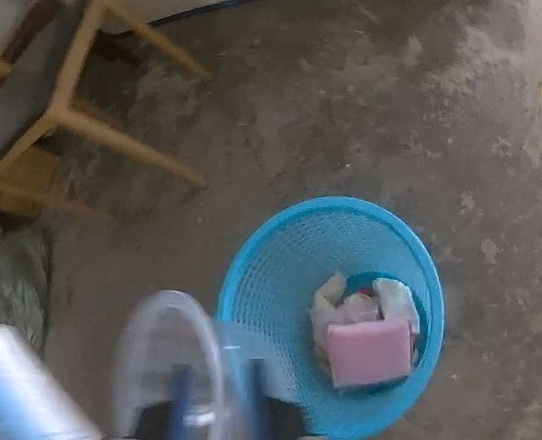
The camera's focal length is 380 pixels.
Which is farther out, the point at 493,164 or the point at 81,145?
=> The point at 81,145.
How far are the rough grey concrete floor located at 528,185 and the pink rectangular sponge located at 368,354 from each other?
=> 0.36 meters.
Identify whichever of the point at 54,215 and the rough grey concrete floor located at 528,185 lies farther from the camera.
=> The point at 54,215.
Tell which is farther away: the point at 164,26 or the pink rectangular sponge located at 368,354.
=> The point at 164,26.
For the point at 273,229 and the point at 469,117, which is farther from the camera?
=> The point at 469,117.
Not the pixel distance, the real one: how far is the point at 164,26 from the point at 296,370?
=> 1.23 meters.
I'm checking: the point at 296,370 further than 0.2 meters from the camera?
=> Yes.
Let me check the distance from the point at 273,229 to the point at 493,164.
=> 0.37 meters.
